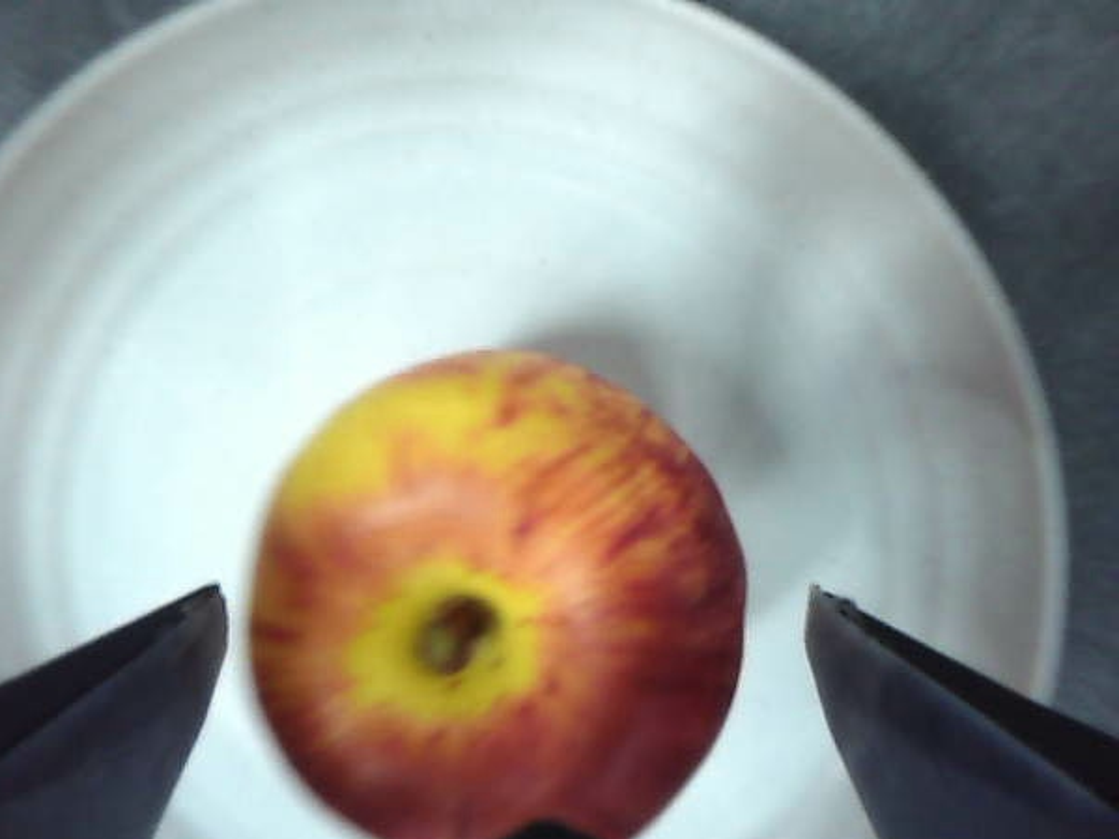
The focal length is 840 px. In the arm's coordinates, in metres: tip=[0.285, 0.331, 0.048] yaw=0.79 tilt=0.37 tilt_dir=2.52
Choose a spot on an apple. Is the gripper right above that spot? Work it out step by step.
Apple: at (497, 602)
Spot straight below the gripper: (535, 608)
Offset right in the picture ≈ -0.003 m
Offset up in the picture ≈ 0.007 m
Picture right, in the arm's axes = (cos(yaw), sin(yaw)) = (cos(0.79), sin(0.79)) = (0.704, 0.710)
Picture up, in the arm's axes = (-sin(yaw), cos(yaw)) = (-0.710, 0.704)
Move = offset right × picture right + offset up × picture up = -0.003 × (0.704, 0.710) + 0.007 × (-0.710, 0.704) = (-0.007, 0.003) m
New position = tip + move = (0.285, 0.331) + (-0.007, 0.003) = (0.278, 0.334) m
Distance to move = √((-0.007)² + 0.003²) = 0.008 m
Lined up (within 0.02 m)? 0.008 < 0.02, so yes
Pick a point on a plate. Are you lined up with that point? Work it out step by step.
Plate: at (286, 200)
Spot straight below the gripper: (535, 608)
Offset right in the picture ≈ -0.050 m
Offset up in the picture ≈ 0.072 m
Picture right, in the arm's axes = (cos(yaw), sin(yaw)) = (cos(0.79), sin(0.79)) = (0.704, 0.710)
Picture up, in the arm's axes = (-sin(yaw), cos(yaw)) = (-0.710, 0.704)
Move = offset right × picture right + offset up × picture up = -0.050 × (0.704, 0.710) + 0.072 × (-0.710, 0.704) = (-0.086, 0.015) m
New position = tip + move = (0.285, 0.331) + (-0.086, 0.015) = (0.199, 0.346) m
Distance to move = √((-0.086)² + 0.015²) = 0.087 m
Lined up (within 0.02 m)? 0.087 ≥ 0.02, so no
